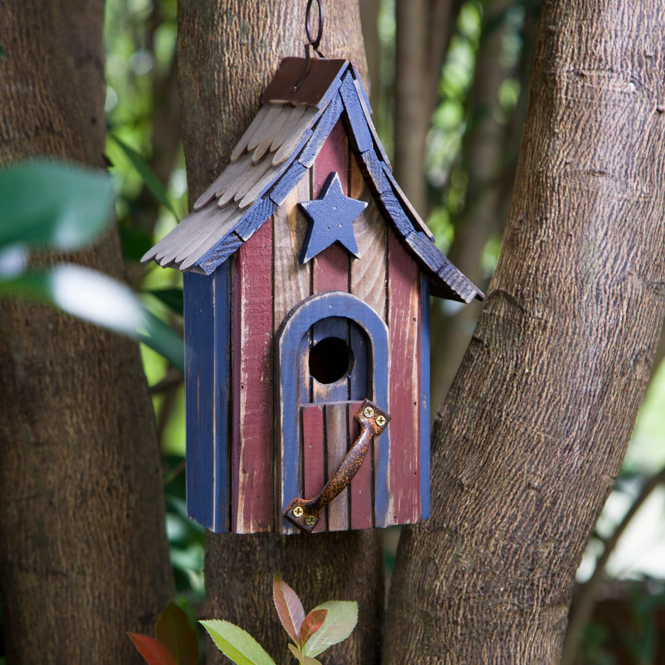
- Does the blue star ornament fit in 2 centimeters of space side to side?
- No
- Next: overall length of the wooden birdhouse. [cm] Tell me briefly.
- The object referred to as the wooden birdhouse is roughly 26.1 centimeters long.
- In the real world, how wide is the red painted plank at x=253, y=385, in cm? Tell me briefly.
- Width-wise, the red painted plank at x=253, y=385 comes in at 2.0 centimeters.
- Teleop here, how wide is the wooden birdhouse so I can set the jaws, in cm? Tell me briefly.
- The real-world width of the wooden birdhouse is close to 16.5 centimeters.
